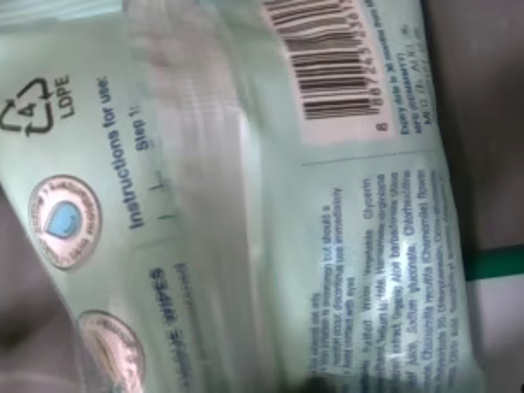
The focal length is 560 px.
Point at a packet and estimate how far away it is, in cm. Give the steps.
Pixel: (193, 92)
Opposite edges: (42, 256), (452, 202)
Span in the image = sqrt((452 - 42)^2 + (256 - 202)^2) = 414 px
Real span: about 6.2 cm
Depth = focal length * real span / span in the image = 560 * 6.2 / 414 = 8.4 cm
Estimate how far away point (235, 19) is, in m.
0.087
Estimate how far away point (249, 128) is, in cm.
7.9
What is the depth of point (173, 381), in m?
0.077
